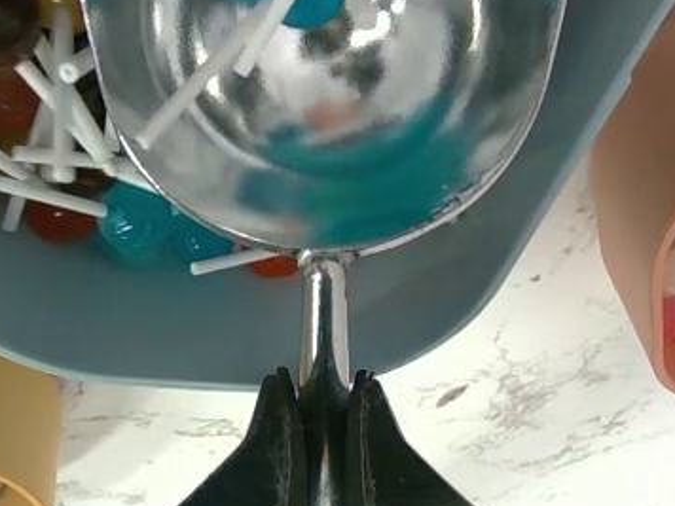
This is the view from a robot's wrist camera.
camera depth of the surface at (380,158) - 4.4in
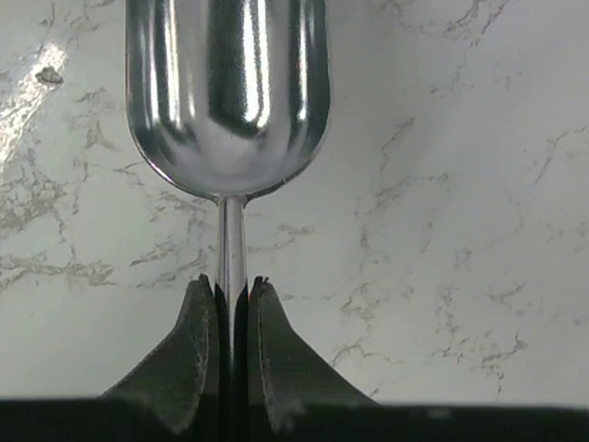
camera depth of the surface at (315,387) - 3.2in
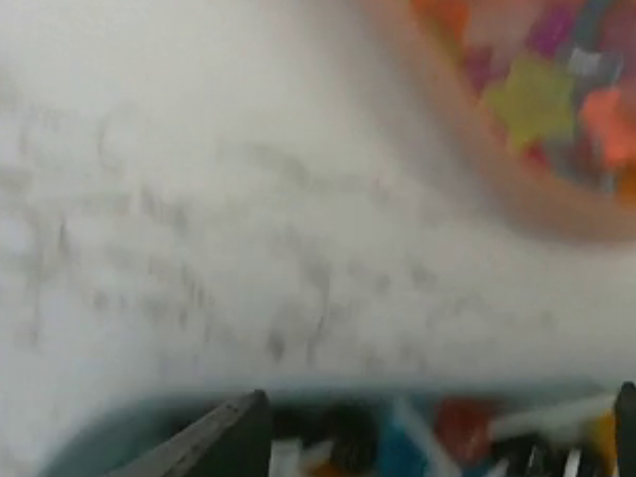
camera depth of the surface at (559,419) - 6.8in
